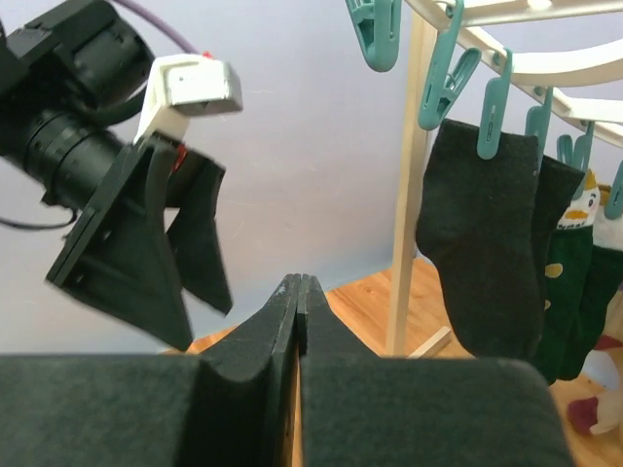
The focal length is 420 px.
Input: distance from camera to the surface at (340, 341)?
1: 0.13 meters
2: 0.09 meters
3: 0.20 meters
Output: 2
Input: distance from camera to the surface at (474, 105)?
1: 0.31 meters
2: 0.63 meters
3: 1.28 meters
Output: 2
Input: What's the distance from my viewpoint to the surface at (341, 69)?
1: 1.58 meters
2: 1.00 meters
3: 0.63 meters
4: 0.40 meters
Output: 3
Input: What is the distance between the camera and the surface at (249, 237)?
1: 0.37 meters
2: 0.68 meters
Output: 2
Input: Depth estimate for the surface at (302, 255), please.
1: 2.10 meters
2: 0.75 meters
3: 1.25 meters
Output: 2
